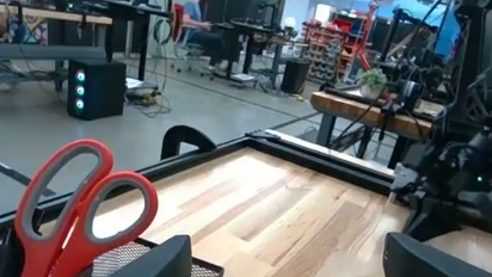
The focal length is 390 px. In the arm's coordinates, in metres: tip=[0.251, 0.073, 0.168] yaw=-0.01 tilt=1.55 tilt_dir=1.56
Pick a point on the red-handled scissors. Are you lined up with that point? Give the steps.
Red-handled scissors: at (61, 252)
Going straight down, the gripper lands: below the image
Gap right in the image ≈ -0.111 m
Gap up in the image ≈ 0.098 m
Image right, in the arm's axes = (cos(yaw), sin(yaw)) = (cos(-0.01), sin(-0.01)) = (1.000, -0.010)
Image up, in the arm's axes = (-sin(yaw), cos(yaw)) = (0.010, 1.000)
Move = gap right · image right + gap up · image up = -0.111 · (1.000, -0.010) + 0.098 · (0.010, 1.000) = (-0.110, 0.099) m
New position = tip + move = (0.251, 0.073) + (-0.110, 0.099) = (0.141, 0.172) m
Length of the move = √((-0.110)² + 0.099²) = 0.148 m
Lined up (within 0.02 m)? 0.148 ≥ 0.02, so no
